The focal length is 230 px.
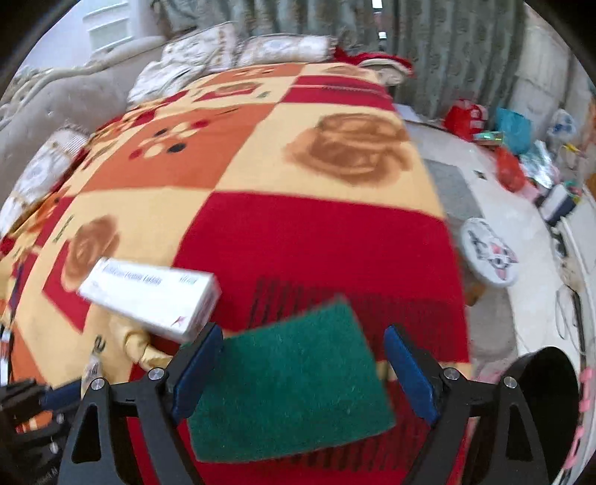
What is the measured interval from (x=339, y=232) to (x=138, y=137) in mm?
474

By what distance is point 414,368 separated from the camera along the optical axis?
75 millimetres

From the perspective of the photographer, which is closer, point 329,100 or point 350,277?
point 350,277

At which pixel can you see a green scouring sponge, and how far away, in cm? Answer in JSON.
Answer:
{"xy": [294, 388], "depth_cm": 9.5}

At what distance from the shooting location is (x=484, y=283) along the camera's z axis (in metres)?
0.519

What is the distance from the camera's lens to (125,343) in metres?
0.111

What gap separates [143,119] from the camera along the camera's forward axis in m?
0.414

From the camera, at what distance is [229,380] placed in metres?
0.099

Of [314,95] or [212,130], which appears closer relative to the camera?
[212,130]

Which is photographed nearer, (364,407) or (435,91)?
(364,407)

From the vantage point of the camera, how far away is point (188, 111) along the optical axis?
0.372 m

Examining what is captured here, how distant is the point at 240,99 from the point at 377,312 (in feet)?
1.558

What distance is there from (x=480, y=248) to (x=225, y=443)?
0.768 m

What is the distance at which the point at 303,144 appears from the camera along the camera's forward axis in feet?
0.813

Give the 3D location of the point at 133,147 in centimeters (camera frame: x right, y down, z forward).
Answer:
(-31.6, -22.4, 31.0)

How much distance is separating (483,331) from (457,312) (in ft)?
2.271

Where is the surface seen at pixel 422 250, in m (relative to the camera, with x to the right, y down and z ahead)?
(0.097, -0.011, 0.164)

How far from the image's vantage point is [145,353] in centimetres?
10.8
